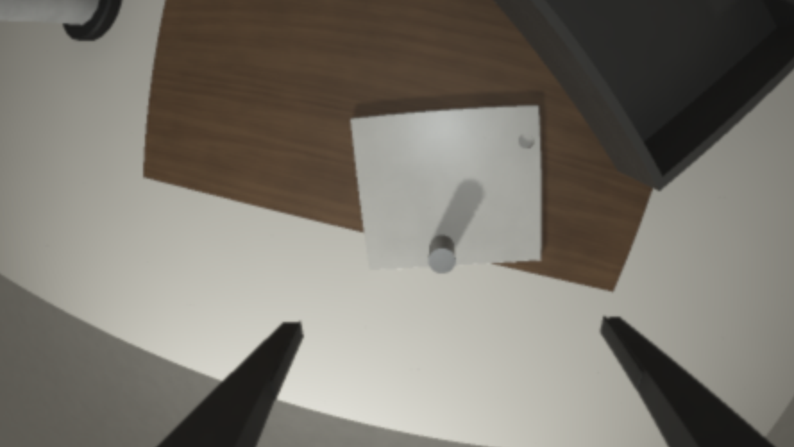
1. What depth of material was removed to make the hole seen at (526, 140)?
0.4 cm
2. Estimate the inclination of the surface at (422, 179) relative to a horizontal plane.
0°
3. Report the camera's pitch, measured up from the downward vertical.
18°
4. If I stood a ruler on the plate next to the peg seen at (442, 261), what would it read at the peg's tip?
3.3 cm
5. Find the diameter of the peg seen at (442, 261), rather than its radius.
2.2 cm
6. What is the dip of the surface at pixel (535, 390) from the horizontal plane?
0°
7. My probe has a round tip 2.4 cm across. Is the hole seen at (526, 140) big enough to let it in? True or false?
False
